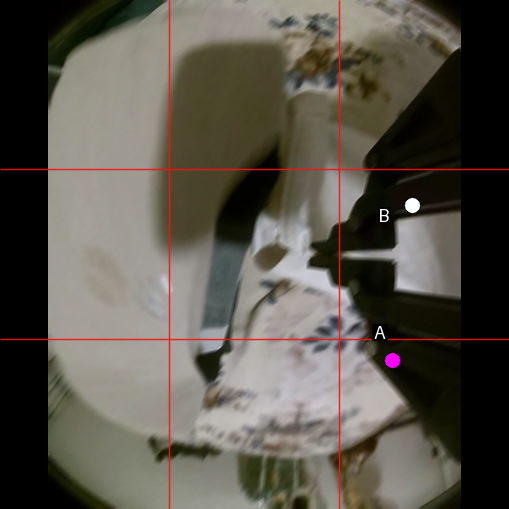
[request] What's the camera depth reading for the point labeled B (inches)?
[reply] 1.8 in
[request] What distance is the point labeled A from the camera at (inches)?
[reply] 1.9 in
